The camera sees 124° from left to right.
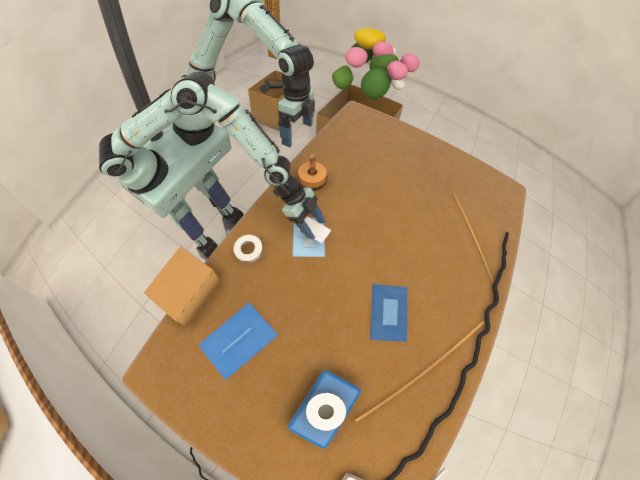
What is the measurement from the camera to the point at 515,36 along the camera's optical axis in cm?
175.0

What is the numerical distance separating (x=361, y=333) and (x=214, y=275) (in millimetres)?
450

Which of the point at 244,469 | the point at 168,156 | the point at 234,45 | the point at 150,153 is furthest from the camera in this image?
the point at 234,45

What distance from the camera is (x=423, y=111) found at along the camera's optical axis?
8.130ft

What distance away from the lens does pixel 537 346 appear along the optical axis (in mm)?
1479

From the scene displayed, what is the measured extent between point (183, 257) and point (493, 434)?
1810 millimetres

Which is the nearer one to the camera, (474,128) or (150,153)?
(150,153)

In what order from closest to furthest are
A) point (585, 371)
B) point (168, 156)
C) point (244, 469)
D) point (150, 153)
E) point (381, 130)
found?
1. point (244, 469)
2. point (150, 153)
3. point (168, 156)
4. point (381, 130)
5. point (585, 371)

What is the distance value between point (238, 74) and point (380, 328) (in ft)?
9.577

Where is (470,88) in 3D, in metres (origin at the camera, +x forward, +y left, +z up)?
(2.440, -1.515, 1.525)

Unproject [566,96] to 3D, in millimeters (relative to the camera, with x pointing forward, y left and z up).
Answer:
(1837, -2290, 1333)

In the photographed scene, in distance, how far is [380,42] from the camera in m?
1.531

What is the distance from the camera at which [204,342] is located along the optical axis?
0.766 meters

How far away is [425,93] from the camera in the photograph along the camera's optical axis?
2.641 metres

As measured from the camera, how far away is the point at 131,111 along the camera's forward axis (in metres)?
2.034

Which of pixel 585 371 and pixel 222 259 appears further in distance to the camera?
pixel 585 371

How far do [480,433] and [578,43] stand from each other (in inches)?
119.41

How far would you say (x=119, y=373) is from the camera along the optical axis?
4.347 ft

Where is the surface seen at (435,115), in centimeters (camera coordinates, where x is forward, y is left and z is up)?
(246.4, -108.4, 116.9)

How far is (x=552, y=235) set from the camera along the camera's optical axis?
1.892 metres

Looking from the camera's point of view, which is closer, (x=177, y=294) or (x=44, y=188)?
(x=177, y=294)

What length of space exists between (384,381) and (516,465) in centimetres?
143.4

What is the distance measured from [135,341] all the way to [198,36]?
2.636 meters
